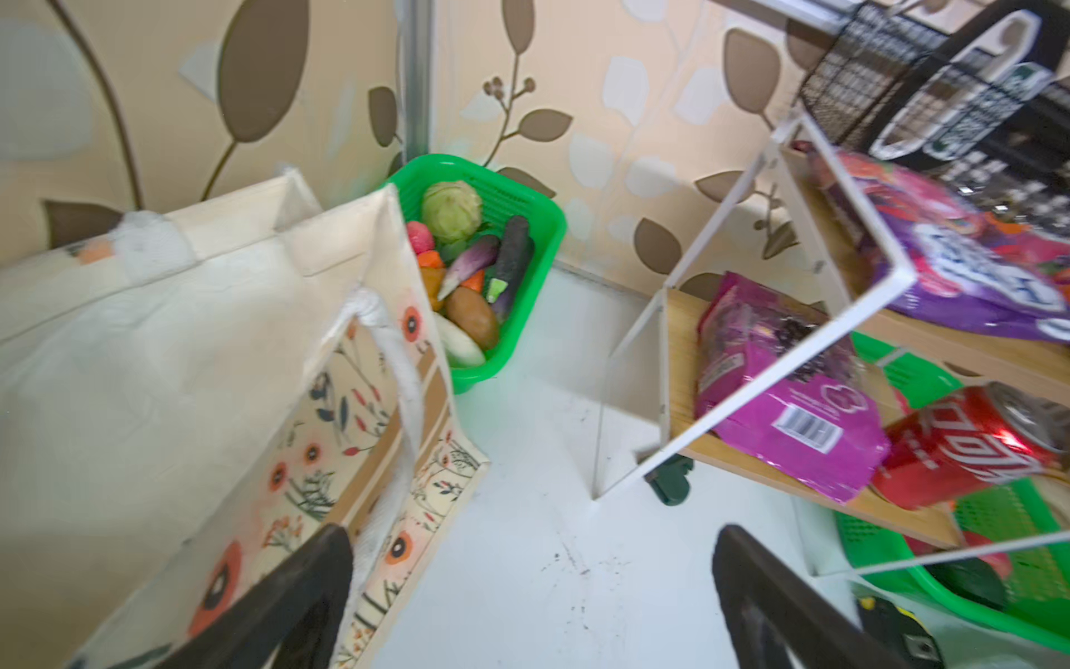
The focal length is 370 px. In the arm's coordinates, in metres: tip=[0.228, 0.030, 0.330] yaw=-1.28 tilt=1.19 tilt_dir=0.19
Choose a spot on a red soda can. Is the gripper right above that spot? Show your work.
Red soda can: pixel (964, 426)
Going straight down, the gripper lands at: (440, 644)
Gap right in the image ~ 0.364 m
Gap up in the image ~ 0.111 m
Image right, in the arm's axes = (cos(yaw), sin(yaw)) = (cos(-1.28), sin(-1.28)) = (0.287, -0.958)
Image up, in the arm's axes = (-sin(yaw), cos(yaw)) = (0.958, 0.287)
Move = gap right * image right + gap up * image up = 0.364 * (0.287, -0.958) + 0.111 * (0.958, 0.287) = (0.211, -0.317) m
New position = tip + move = (0.228, 0.030) + (0.211, -0.317) = (0.439, -0.287) m
Length of the move = sqrt(0.211**2 + (-0.317)**2) = 0.381 m
Lined up (within 0.02 m)? 0.381 >= 0.02, so no
